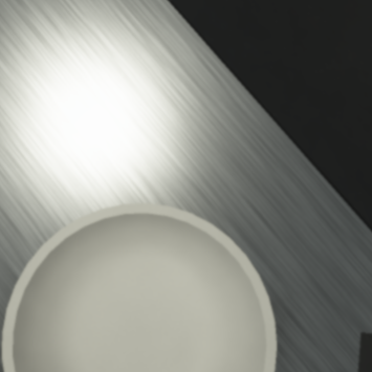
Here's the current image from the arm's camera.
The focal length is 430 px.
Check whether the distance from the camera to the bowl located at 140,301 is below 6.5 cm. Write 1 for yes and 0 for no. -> 0
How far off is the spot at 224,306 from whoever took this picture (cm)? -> Roughly 13.9 cm
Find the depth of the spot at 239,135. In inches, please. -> Roughly 6.2 in
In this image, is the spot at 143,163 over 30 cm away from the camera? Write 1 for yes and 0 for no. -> 0
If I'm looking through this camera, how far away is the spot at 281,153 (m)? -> Roughly 0.157 m
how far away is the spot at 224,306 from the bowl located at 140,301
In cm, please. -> Roughly 2.7 cm
